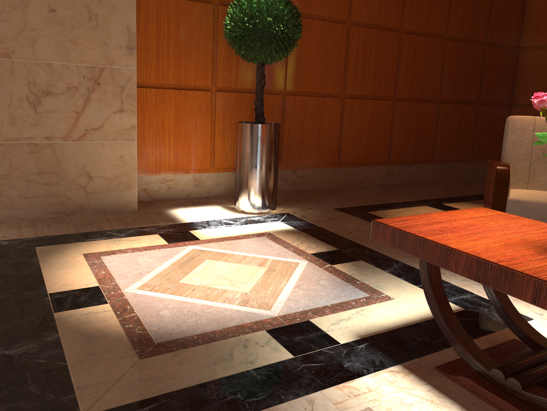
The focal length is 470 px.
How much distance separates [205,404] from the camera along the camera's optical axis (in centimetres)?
158

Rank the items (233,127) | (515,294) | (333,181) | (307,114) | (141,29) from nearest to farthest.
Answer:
(515,294) → (141,29) → (233,127) → (307,114) → (333,181)

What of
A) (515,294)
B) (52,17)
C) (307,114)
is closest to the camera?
(515,294)

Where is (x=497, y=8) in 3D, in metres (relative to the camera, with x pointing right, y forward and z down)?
(3.04, 6.43, -2.41)

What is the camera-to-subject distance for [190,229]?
11.9ft

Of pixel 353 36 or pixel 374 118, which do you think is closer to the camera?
pixel 353 36

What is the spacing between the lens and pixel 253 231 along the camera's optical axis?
3.64 m

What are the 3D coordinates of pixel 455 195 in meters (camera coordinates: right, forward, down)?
(2.13, 5.53, 0.10)

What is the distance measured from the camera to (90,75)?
3709 mm

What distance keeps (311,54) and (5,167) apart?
10.3ft

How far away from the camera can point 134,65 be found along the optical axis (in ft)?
12.7

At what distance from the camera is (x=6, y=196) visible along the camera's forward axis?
11.7ft

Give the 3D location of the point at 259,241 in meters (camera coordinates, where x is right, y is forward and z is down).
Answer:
(-0.10, 3.39, 0.39)

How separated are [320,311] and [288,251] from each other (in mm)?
907

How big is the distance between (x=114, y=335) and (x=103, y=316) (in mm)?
203

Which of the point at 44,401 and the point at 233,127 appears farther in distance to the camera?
the point at 233,127

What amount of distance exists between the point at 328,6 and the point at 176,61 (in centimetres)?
183

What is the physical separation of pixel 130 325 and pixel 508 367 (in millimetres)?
1528

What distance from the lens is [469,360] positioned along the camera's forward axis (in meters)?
1.77

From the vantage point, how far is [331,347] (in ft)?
6.53

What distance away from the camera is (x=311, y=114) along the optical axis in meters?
5.22

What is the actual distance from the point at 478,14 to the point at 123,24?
4.74m

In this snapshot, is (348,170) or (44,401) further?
(348,170)
